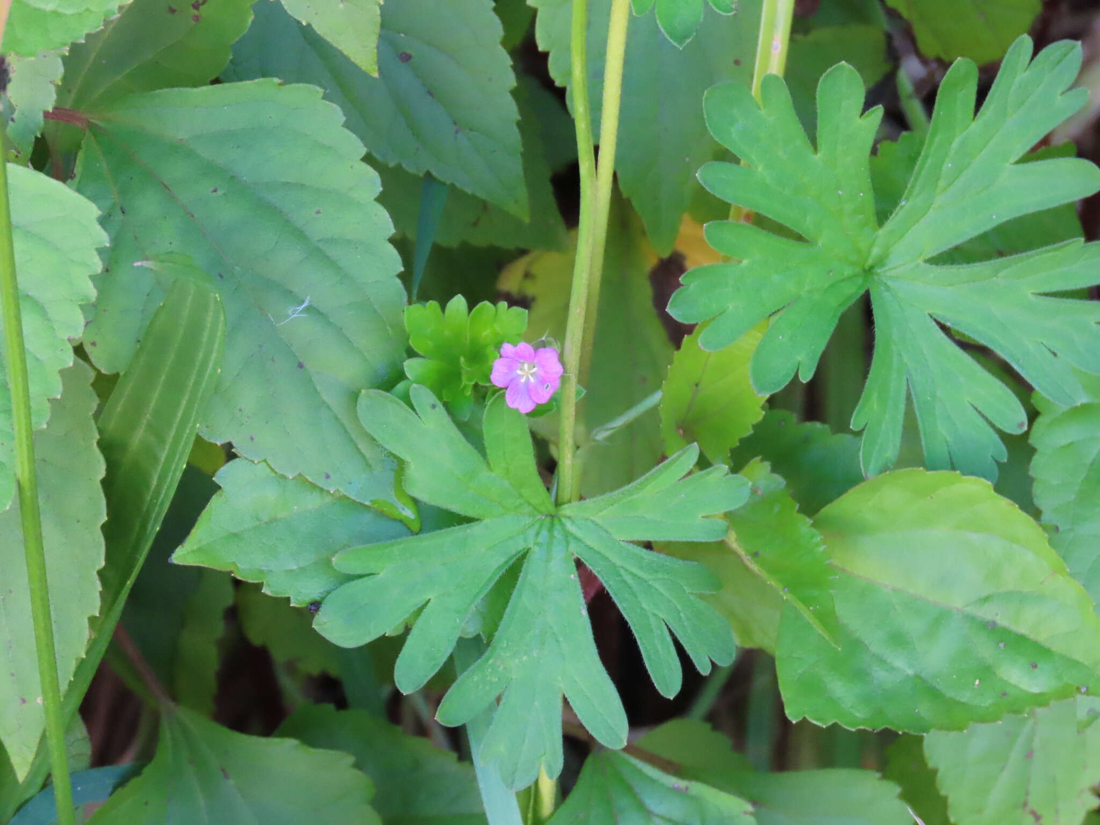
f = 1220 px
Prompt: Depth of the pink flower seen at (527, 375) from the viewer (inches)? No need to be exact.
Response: 6

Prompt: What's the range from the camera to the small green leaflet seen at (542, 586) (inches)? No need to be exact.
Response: 6

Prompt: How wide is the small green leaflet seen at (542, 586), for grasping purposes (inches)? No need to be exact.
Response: 2

